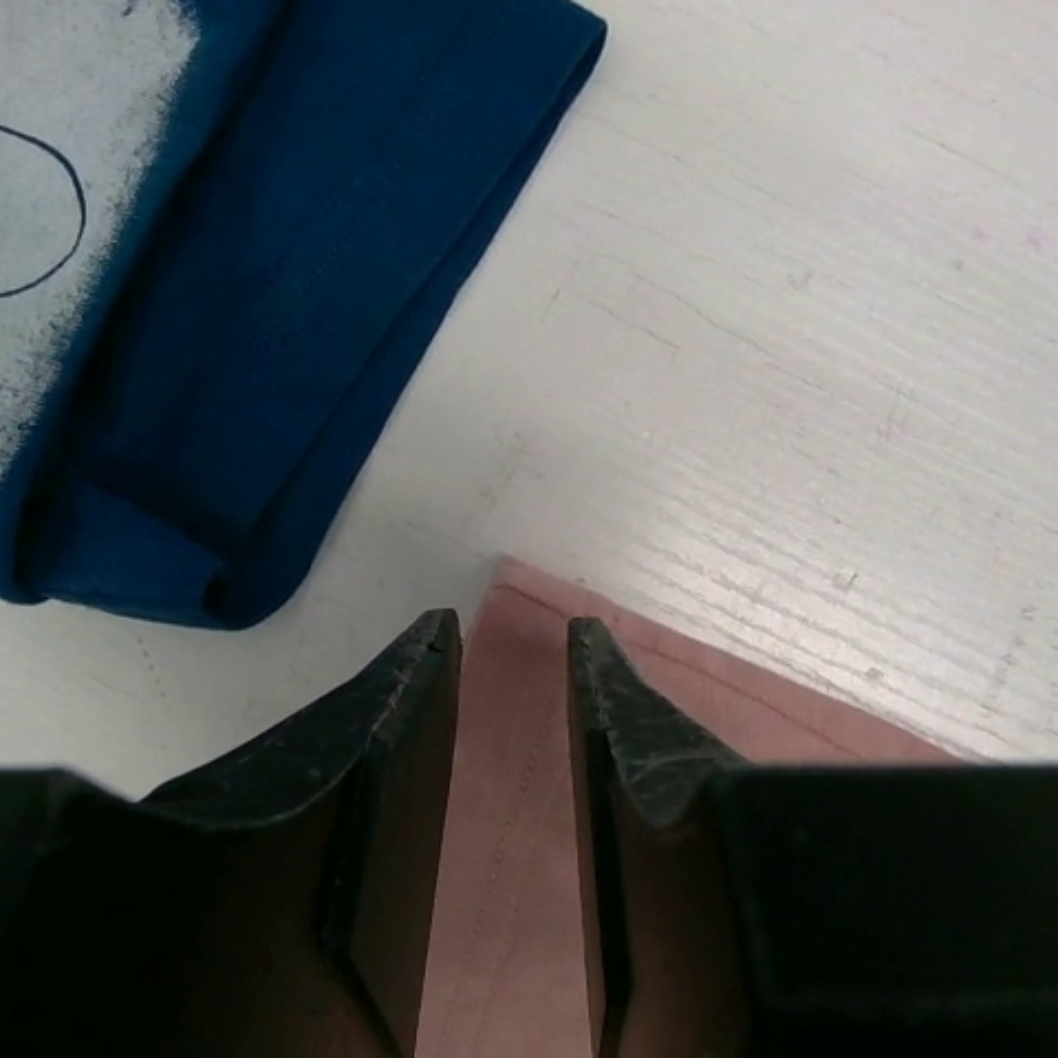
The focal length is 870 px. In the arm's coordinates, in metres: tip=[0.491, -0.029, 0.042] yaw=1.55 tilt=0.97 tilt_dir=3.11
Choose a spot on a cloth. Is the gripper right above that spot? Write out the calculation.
Cloth: pixel (168, 236)
Spot straight below the gripper: (514, 631)
Error right in the image ~ -0.066 m
Error up in the image ~ 0.075 m
Image right, in the arm's axes = (cos(yaw), sin(yaw)) = (cos(1.55), sin(1.55)) = (0.021, 1.000)
Image up, in the arm's axes = (-sin(yaw), cos(yaw)) = (-1.000, 0.021)
Move = error right * image right + error up * image up = -0.066 * (0.021, 1.000) + 0.075 * (-1.000, 0.021) = (-0.076, -0.064) m
Goal = tip + move = (0.491, -0.029) + (-0.076, -0.064) = (0.415, -0.093) m
Length of the move = sqrt((-0.076)**2 + (-0.064)**2) = 0.099 m
Lined up (within 0.02 m)? 0.099 >= 0.02, so no
